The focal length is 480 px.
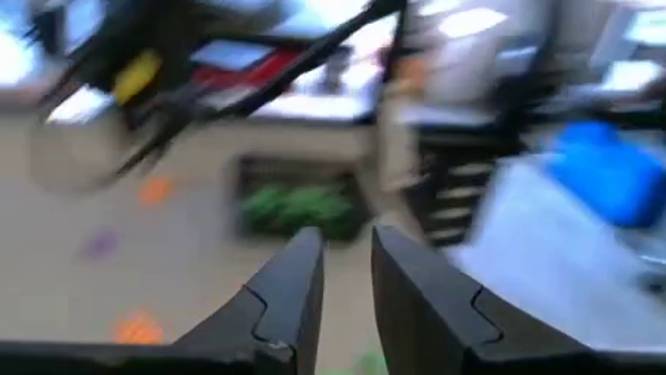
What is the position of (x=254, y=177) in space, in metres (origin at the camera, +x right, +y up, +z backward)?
(-0.095, 0.013, -0.569)

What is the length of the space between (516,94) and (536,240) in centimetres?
151.2

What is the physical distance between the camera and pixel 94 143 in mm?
585

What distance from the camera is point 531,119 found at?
2.603ft

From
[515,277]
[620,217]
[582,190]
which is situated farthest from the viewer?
[582,190]

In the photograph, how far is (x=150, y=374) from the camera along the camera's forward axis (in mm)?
35

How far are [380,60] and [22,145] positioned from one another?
48.0 cm

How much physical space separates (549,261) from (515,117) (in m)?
1.415

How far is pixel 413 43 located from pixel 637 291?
1778 millimetres

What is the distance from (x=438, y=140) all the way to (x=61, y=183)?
54.0 cm

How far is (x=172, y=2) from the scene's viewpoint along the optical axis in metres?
0.333

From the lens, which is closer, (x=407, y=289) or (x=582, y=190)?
(x=407, y=289)

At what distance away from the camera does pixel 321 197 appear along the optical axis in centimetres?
57.2

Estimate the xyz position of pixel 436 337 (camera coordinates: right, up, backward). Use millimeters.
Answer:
(14, -20, -68)

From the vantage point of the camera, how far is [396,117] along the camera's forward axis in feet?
2.235

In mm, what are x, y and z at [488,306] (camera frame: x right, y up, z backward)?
(22, -17, -71)

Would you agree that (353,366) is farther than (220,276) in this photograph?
No

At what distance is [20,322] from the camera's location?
1.174 feet

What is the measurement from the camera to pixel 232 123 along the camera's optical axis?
2.267ft

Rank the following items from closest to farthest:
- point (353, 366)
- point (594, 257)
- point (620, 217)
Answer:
point (353, 366), point (594, 257), point (620, 217)

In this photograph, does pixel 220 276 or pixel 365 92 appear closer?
pixel 220 276

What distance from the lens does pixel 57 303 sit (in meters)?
0.381

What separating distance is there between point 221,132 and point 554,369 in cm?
66.3
